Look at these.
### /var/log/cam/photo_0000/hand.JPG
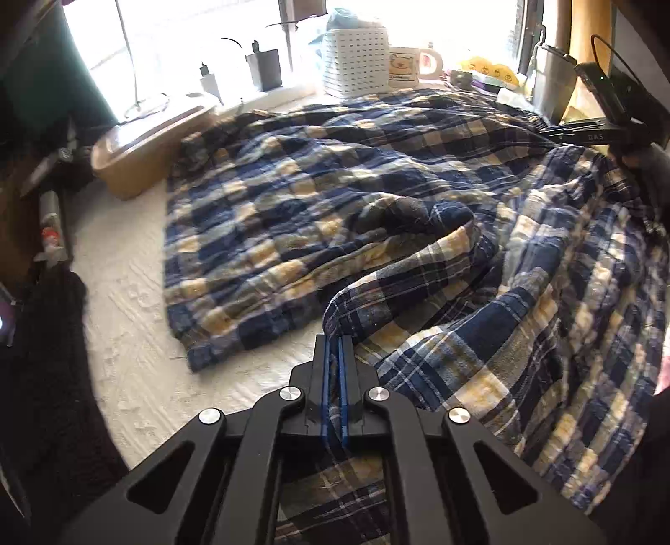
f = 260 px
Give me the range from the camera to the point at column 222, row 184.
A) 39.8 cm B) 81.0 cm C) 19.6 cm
C
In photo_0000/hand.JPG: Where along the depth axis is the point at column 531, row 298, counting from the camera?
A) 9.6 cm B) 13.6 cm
A
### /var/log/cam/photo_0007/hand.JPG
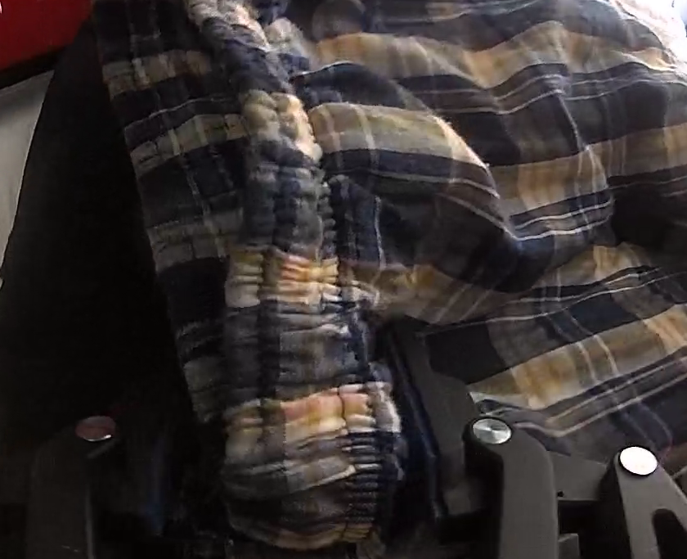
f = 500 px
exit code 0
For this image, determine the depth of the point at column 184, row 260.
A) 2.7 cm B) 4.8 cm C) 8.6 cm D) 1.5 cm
C
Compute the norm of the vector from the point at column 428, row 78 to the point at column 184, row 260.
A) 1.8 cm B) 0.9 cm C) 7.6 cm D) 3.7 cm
C
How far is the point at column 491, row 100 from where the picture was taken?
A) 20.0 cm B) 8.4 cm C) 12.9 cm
C
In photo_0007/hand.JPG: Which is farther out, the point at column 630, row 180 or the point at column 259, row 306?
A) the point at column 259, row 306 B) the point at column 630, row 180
B
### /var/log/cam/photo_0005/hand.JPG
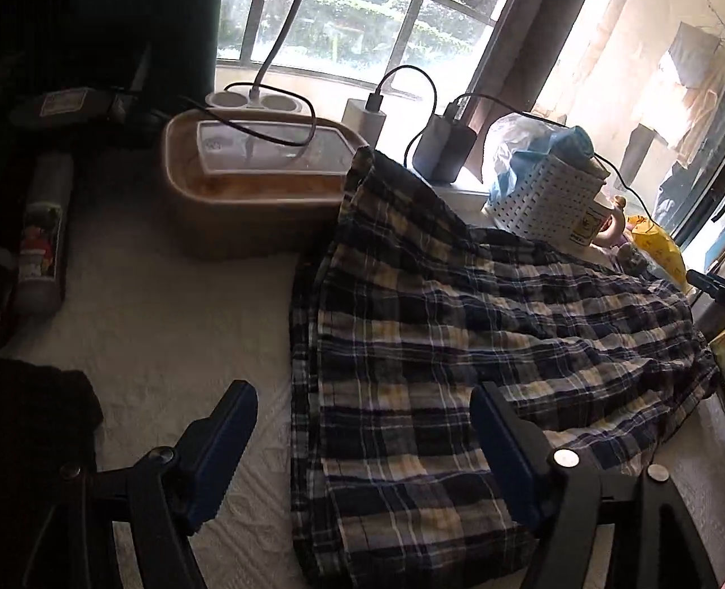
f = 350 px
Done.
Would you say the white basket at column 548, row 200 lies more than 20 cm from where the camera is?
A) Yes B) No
A
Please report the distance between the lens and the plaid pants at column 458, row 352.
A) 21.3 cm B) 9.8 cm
A
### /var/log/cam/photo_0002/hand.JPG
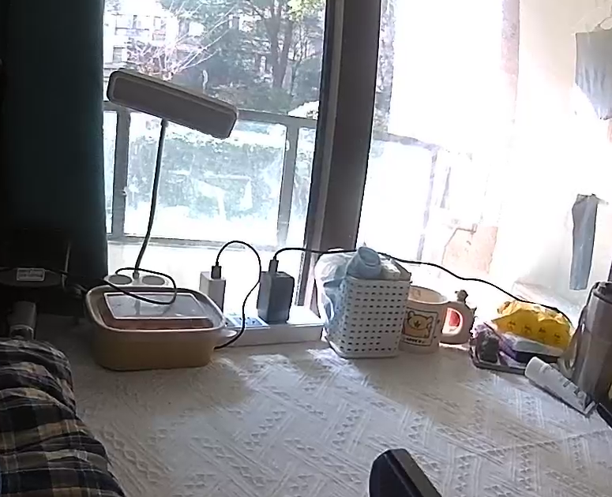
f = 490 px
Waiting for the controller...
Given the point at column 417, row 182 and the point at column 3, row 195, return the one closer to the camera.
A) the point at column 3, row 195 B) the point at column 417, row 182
A
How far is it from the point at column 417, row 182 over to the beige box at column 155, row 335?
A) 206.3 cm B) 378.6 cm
A
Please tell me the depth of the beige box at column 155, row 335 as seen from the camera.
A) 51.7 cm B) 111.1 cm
A
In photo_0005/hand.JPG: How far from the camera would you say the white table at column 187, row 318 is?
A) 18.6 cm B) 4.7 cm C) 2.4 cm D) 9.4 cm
A
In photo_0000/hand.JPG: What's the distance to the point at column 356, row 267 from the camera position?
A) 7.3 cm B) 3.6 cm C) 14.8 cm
C
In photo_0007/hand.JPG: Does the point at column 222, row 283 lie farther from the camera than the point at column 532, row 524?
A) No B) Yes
B
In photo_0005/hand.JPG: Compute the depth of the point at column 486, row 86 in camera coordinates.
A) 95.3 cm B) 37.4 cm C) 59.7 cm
B
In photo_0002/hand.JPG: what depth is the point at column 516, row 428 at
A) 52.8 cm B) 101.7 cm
A
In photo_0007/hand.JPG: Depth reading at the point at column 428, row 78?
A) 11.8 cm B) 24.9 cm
A
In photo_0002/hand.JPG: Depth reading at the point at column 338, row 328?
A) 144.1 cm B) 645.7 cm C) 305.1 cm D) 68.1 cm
D
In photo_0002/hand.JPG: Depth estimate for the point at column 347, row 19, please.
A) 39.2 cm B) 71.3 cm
B
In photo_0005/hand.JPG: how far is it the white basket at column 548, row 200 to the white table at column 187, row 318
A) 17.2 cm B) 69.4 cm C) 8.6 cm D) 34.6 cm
D
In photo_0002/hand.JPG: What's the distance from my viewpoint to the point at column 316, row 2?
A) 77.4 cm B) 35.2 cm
A
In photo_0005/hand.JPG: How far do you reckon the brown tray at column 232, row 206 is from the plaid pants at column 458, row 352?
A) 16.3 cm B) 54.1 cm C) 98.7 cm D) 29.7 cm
A
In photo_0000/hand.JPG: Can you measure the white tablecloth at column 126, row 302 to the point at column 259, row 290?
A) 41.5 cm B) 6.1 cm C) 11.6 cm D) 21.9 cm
C
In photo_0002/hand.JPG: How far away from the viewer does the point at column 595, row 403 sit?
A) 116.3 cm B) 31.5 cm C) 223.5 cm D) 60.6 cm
D
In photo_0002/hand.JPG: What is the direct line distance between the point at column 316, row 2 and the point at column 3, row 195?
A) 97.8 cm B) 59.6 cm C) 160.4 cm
B
